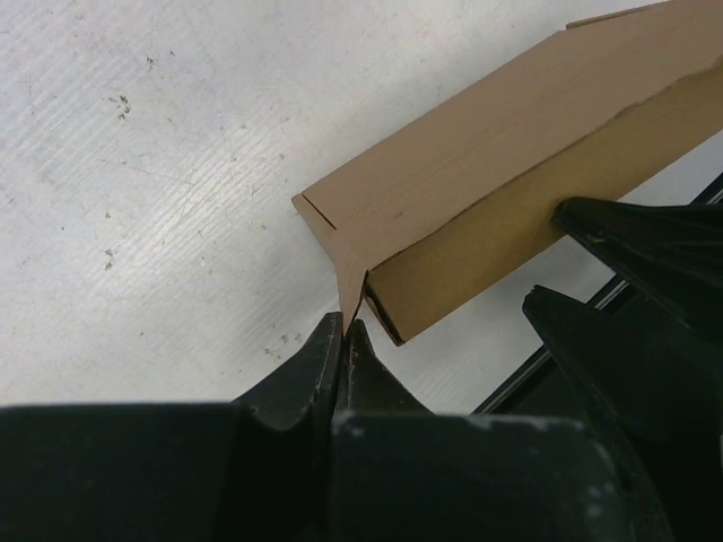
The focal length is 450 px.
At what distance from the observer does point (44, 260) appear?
227 mm

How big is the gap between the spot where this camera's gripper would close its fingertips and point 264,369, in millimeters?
122

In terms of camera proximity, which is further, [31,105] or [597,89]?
[31,105]

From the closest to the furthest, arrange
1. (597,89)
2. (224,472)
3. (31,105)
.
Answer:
(224,472), (597,89), (31,105)

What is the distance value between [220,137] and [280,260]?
7.2 cm

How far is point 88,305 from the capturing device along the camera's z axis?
0.233m

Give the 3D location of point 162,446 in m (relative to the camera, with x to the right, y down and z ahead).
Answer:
(-0.014, 0.012, 0.032)

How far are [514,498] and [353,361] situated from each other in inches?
2.86

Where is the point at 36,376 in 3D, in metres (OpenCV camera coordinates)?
(-0.172, 0.054, 0.234)

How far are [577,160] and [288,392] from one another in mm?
137

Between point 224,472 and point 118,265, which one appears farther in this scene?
point 118,265

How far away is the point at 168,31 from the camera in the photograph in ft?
0.728

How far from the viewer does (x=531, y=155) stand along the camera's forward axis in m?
0.156

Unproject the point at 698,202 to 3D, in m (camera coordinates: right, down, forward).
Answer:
(0.224, -0.048, 0.290)

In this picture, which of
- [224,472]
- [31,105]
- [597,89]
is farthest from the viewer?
[31,105]

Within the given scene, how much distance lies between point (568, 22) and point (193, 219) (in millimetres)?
243

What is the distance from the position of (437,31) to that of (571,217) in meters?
0.143

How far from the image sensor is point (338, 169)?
0.238 m

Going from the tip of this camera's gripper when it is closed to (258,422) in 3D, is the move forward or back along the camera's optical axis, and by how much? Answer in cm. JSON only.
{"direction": "back", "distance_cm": 11.0}

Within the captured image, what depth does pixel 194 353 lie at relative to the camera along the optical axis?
24.7cm

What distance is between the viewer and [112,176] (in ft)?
0.744

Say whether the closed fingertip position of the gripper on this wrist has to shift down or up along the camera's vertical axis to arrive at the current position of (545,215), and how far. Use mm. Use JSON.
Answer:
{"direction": "up", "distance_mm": 40}

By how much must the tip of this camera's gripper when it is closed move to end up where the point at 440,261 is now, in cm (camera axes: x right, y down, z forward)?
(3.4, -2.2, 1.2)

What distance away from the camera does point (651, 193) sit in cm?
28.2

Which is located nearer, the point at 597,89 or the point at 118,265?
the point at 597,89

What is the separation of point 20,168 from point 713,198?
41.1cm

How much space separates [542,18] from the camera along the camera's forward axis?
25.4cm
